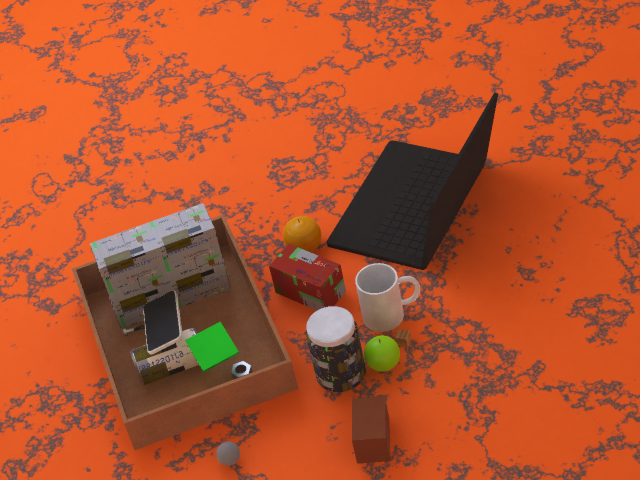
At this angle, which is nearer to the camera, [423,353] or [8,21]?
[423,353]

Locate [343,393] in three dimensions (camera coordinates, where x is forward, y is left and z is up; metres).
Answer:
(2.685, -0.040, -0.264)

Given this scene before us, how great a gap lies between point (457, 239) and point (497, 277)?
0.125 m

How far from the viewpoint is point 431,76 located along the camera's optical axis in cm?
323.7

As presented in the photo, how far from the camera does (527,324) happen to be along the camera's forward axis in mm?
2730

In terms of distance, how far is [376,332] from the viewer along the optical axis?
109.07 inches

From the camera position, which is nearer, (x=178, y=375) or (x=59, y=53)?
(x=178, y=375)

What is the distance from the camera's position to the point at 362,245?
2.909m

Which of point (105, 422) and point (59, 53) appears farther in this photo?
point (59, 53)

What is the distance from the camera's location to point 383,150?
10.118ft

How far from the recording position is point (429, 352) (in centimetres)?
272.0

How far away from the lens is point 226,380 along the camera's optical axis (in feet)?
8.995

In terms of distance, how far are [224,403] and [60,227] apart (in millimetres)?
626

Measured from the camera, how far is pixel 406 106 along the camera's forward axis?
3183 millimetres

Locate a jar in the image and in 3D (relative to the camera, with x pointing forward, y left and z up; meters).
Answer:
(335, 349), at (2.603, -0.026, -0.183)

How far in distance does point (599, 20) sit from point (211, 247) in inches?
40.70

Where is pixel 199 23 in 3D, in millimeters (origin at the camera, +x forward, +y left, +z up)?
(3487, 269, 484)

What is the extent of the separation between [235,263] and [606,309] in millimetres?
697
